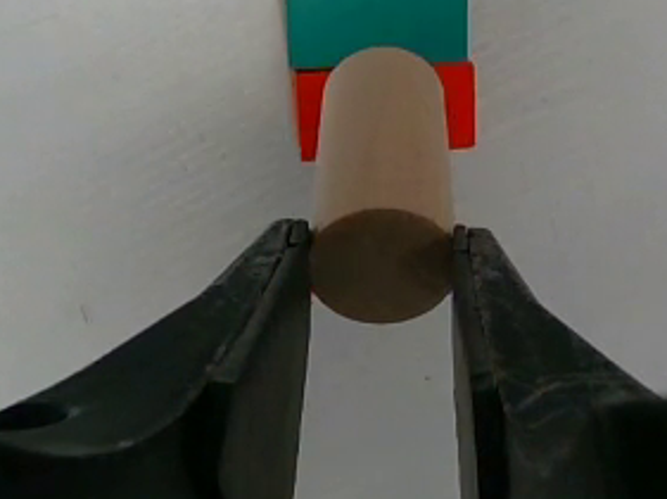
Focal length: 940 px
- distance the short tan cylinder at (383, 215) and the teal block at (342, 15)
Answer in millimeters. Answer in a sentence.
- In the real scene, the short tan cylinder at (383, 215) and the teal block at (342, 15) are separated by 125 millimeters, point to point.
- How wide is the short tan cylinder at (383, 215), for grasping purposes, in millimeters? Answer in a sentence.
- The real-world width of the short tan cylinder at (383, 215) is close to 21 millimeters.
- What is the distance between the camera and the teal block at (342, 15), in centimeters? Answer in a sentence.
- The teal block at (342, 15) lies at roughly 25.3 centimeters from the camera.
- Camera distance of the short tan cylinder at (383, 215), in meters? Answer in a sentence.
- Seen from the camera, the short tan cylinder at (383, 215) lies at a depth of 0.137 meters.
